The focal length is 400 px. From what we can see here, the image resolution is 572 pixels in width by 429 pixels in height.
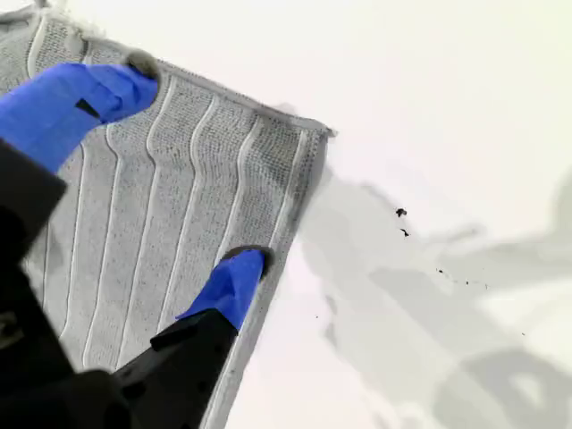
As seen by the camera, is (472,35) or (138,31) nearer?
(472,35)

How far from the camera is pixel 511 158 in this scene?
0.124 m

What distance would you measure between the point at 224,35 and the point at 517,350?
0.160 m

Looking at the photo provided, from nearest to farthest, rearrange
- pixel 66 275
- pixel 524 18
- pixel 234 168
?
1. pixel 524 18
2. pixel 234 168
3. pixel 66 275

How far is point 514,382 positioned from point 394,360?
42mm

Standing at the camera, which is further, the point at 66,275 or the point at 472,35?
the point at 66,275

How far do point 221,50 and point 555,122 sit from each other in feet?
0.399

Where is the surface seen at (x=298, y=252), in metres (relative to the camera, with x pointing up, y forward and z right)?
(-0.016, 0.170, 0.004)

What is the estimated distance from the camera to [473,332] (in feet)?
0.473

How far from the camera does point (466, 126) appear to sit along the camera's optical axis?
0.422 feet

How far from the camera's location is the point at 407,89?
135 millimetres

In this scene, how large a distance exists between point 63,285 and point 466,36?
0.239m

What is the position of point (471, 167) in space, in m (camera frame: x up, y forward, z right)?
(0.015, 0.131, 0.059)

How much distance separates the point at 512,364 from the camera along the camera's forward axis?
0.460ft

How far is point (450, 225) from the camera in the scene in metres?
0.138

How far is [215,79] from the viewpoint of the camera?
0.168 meters

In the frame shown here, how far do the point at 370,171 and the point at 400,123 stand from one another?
2.0 cm

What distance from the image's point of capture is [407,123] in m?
0.137

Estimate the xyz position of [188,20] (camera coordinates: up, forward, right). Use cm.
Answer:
(8.0, 16.8, -4.2)

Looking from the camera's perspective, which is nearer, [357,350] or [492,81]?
[492,81]

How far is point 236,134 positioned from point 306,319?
8.5 centimetres

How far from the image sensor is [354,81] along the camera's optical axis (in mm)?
144

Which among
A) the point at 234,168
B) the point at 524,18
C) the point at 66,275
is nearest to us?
the point at 524,18
